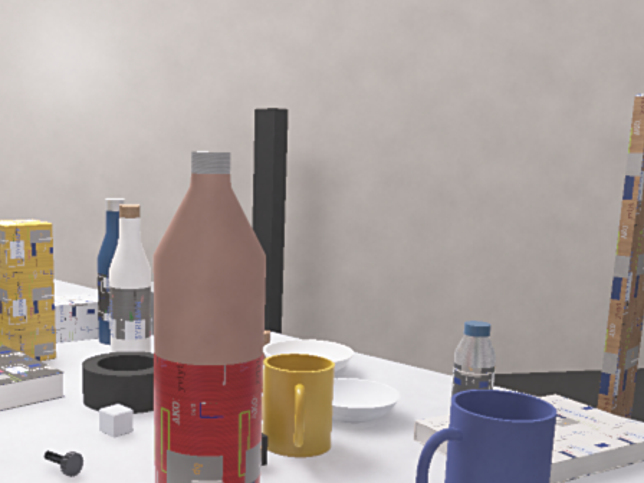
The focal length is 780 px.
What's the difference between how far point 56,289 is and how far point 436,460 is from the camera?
Looks like 85.8 centimetres.

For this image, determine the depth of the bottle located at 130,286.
About 108.6 centimetres from the camera.

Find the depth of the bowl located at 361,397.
It's 97.5 centimetres away.

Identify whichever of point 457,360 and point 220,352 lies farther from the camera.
Point 457,360 is the farther one.

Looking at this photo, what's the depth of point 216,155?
58.4 centimetres, roughly.

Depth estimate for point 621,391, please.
I'd estimate 209.6 centimetres.

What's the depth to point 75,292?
Its depth is about 164.5 centimetres.

